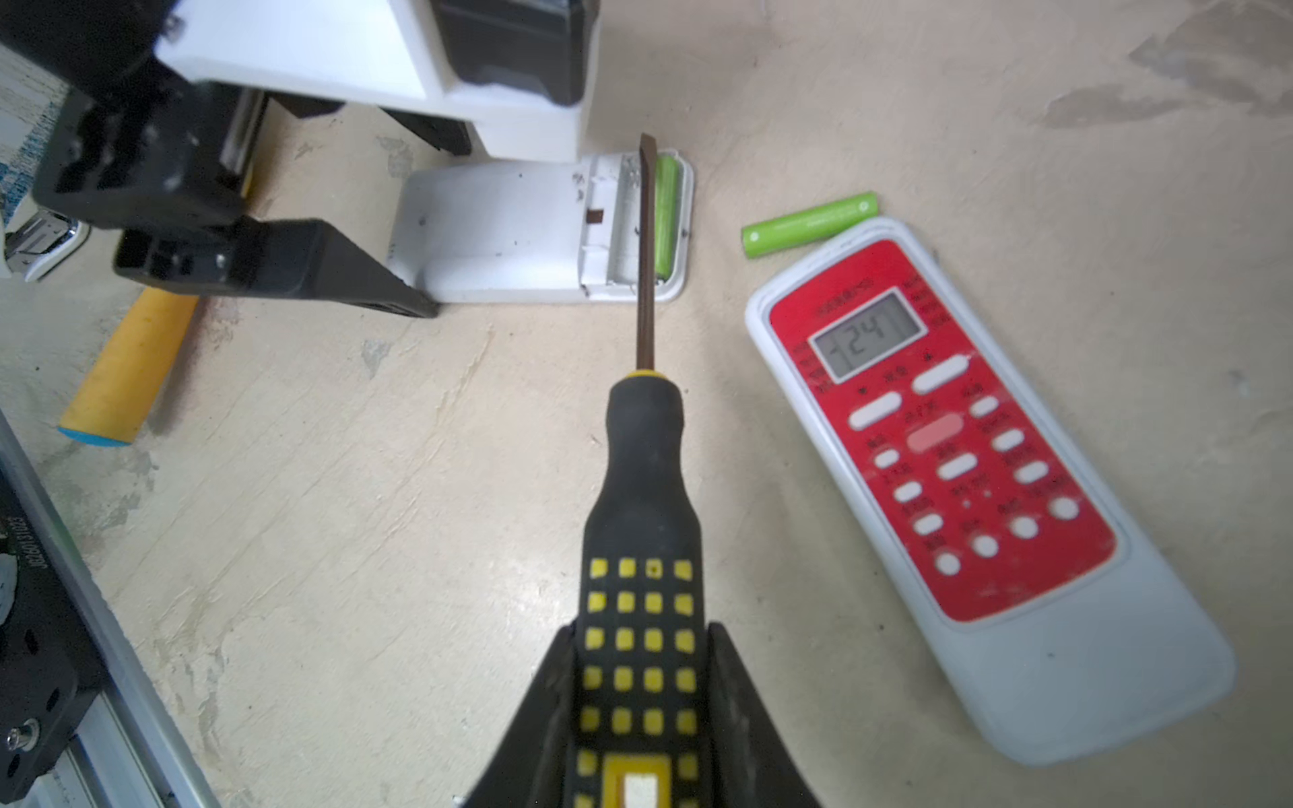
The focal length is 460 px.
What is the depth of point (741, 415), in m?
0.154
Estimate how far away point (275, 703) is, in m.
0.188
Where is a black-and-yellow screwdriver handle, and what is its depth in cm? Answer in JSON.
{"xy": [640, 750], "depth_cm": 6.4}
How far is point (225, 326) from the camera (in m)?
0.242
